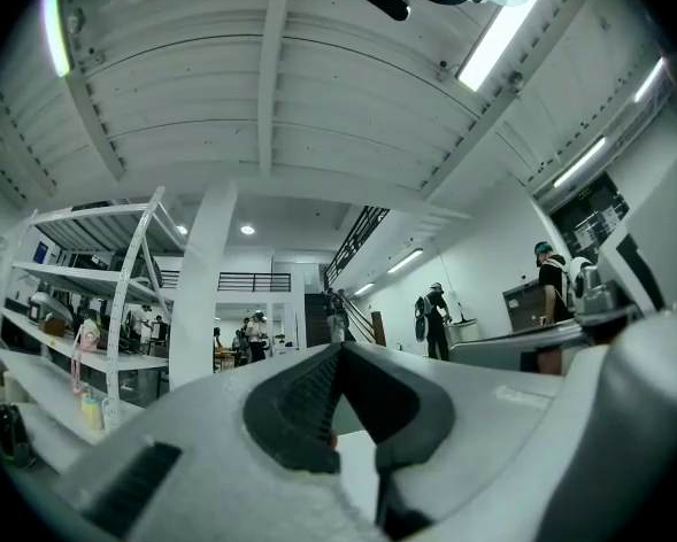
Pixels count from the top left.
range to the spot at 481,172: 1.885 meters
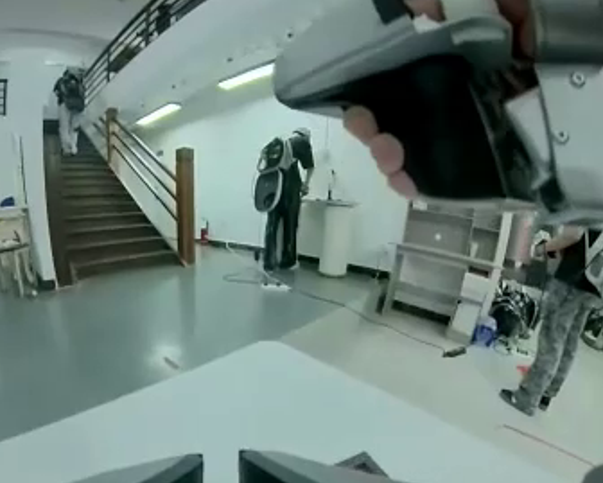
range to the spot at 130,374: 0.877 meters
